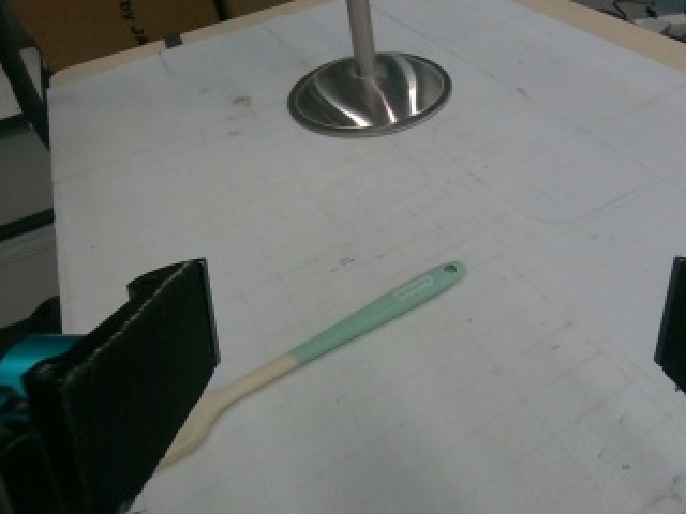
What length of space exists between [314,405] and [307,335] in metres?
0.041

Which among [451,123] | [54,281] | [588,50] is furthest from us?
[54,281]

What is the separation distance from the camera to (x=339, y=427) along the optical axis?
0.703ft

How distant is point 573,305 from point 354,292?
0.389ft

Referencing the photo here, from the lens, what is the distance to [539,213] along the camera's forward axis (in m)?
0.285

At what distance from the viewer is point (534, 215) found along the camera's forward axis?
0.284 metres

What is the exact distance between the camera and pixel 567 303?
0.777ft

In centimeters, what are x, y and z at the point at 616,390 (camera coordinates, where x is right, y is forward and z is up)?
(12.5, 20.1, -6.1)

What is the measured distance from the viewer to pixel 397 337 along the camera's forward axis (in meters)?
0.242

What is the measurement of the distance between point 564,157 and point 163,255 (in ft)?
0.925

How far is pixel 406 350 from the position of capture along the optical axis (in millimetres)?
235

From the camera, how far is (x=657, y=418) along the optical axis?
0.623ft

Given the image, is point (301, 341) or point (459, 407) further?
point (301, 341)

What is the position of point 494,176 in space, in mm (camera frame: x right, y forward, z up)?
(105, 315, 56)

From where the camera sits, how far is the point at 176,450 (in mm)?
215

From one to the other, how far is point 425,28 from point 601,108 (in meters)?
0.227

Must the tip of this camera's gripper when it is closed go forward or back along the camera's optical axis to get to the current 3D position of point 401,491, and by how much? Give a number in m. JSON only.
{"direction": "forward", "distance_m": 0.080}

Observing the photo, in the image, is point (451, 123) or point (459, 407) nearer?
point (459, 407)

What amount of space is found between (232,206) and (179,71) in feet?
0.835

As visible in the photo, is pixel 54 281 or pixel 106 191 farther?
pixel 54 281

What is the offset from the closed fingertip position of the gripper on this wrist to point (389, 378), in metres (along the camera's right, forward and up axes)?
(0.004, 0.115, -0.053)

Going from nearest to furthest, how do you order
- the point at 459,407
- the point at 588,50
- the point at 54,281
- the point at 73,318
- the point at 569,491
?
the point at 569,491
the point at 459,407
the point at 73,318
the point at 588,50
the point at 54,281

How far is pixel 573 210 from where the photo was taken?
0.281 m

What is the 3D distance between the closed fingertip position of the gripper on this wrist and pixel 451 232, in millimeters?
183

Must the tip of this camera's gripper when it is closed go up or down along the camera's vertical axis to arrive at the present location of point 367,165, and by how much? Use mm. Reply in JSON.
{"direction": "up", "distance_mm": 74}

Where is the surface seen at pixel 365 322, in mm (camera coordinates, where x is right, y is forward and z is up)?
(12, 247, -35)

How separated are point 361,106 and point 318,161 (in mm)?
71
